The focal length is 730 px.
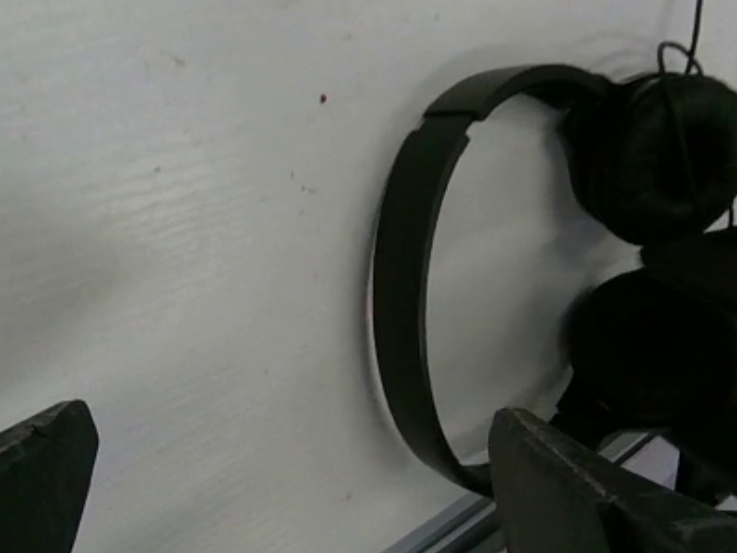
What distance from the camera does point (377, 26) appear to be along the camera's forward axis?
23.9cm

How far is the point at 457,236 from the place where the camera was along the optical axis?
0.285 m

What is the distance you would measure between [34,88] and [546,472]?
146 mm

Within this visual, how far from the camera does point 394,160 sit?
255 mm

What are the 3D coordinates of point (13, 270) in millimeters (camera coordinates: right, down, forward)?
(-89, -2, 178)

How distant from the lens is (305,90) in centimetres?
22.6

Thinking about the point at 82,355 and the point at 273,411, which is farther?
the point at 273,411

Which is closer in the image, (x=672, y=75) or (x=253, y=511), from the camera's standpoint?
(x=253, y=511)

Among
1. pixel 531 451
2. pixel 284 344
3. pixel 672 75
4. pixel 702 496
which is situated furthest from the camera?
pixel 702 496

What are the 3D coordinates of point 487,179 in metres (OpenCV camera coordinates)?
(0.045, -0.037, 0.288)

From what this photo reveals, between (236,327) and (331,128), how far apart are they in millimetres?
70

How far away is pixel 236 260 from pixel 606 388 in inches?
7.25

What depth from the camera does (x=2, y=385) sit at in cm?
18.1

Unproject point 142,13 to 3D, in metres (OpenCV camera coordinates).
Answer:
(-0.058, -0.067, 0.188)

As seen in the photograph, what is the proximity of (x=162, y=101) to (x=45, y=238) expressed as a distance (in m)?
0.048

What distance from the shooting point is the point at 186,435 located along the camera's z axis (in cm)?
22.1

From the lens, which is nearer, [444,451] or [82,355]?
[82,355]

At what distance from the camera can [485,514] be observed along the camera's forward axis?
0.342 meters

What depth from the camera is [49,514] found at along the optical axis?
0.121 meters

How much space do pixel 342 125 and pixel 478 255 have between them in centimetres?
8.7

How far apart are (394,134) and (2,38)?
4.99 inches

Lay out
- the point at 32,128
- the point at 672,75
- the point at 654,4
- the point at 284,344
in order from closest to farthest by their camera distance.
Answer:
1. the point at 32,128
2. the point at 284,344
3. the point at 672,75
4. the point at 654,4

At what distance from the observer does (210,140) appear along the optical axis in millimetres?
208
